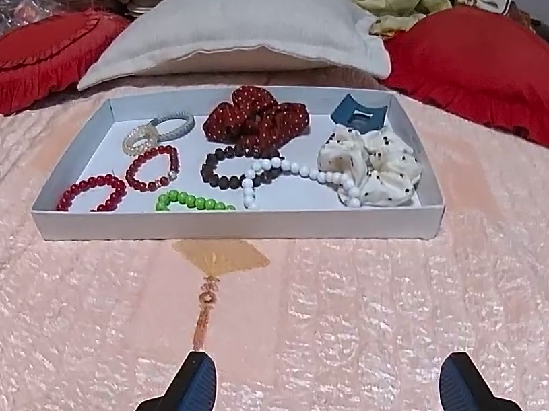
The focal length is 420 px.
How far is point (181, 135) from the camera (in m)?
0.41
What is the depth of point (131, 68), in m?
0.48
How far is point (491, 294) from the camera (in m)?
0.29
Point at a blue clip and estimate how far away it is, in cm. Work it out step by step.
Pixel: (352, 115)
Edge pixels: (336, 107), (384, 123)
Apparent span = √((384 - 336)² + (123 - 107)²) = 51 px
Physical span ≈ 5.2 cm
Depth = focal length × physical span / apparent span = 420 × 5.2 / 51 = 42.8 cm
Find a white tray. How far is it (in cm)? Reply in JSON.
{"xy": [139, 218], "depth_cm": 28.9}
